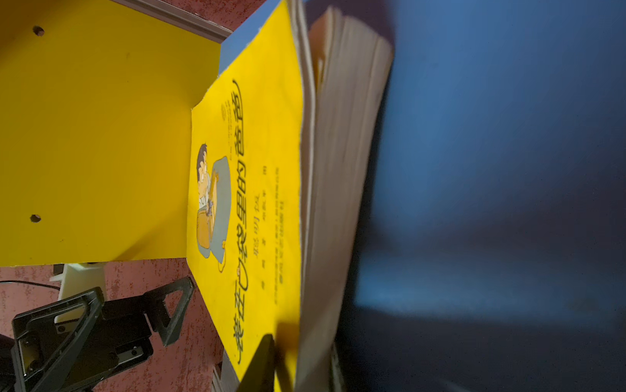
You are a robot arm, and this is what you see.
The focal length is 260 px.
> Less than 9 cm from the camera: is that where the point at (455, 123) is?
Yes
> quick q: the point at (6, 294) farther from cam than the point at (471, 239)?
Yes
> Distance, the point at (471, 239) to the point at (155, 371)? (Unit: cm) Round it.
74 cm
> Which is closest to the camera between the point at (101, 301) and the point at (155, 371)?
The point at (101, 301)
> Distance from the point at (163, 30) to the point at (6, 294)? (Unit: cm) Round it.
52 cm
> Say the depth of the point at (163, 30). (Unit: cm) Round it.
22 cm
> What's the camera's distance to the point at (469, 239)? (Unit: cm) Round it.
6 cm
